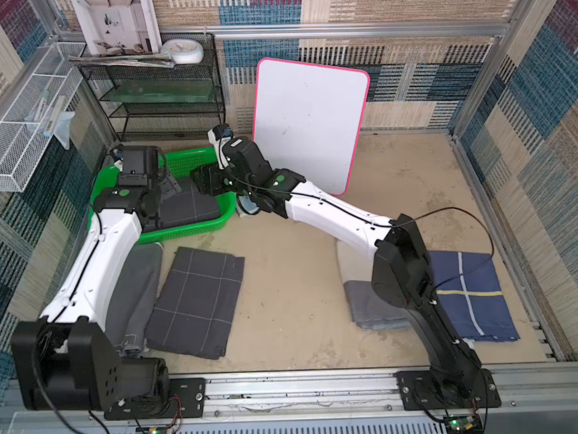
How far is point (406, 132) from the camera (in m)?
1.27
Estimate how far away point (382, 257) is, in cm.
52.4
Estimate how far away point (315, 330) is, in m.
0.84
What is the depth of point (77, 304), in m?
0.43
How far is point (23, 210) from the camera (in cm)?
82.5
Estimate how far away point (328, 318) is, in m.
0.85
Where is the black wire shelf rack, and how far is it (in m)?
(183, 100), 0.953 m
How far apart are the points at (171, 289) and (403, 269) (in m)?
0.58
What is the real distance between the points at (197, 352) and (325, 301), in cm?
31.6
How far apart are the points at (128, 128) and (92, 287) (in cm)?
77.6
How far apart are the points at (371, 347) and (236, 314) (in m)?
0.32
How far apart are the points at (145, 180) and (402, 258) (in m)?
0.45
